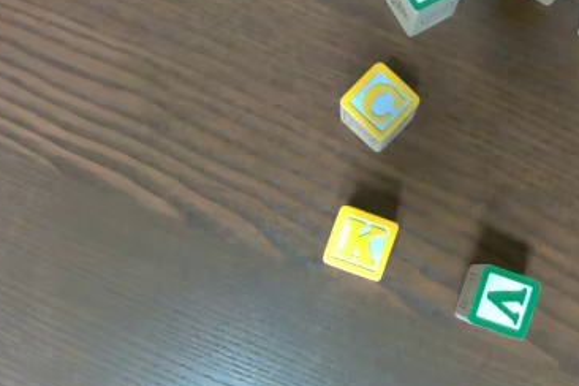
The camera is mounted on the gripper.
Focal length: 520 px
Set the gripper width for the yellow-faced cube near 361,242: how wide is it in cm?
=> 3.0
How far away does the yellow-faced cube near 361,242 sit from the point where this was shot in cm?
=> 25.1
